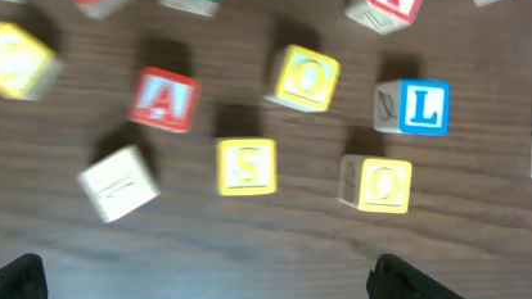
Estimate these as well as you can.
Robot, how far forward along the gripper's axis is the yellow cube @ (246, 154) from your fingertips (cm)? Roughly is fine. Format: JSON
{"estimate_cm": 13}
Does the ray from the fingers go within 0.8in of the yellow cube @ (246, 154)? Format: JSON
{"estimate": false}
